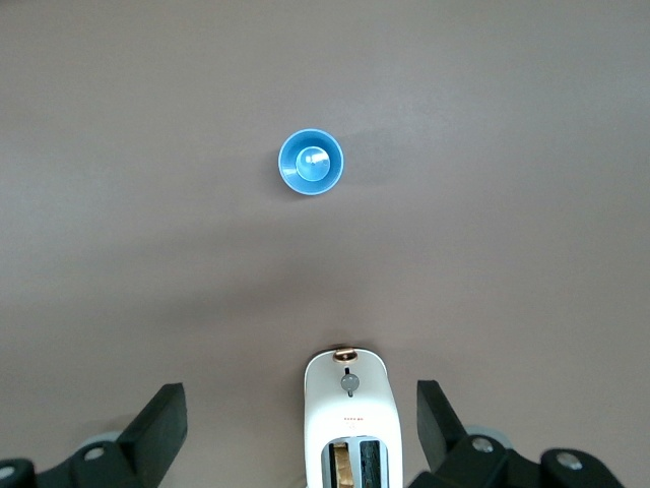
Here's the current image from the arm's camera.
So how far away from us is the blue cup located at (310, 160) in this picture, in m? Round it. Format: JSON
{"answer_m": 0.57}
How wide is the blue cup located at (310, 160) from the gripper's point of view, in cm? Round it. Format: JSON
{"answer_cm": 9}
